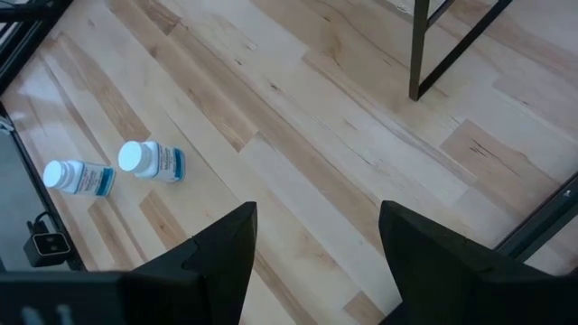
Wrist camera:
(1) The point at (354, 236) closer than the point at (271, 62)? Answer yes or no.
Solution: yes
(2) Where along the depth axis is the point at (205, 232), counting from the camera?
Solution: approximately 3.1 inches
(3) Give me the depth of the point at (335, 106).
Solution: approximately 14.9 inches
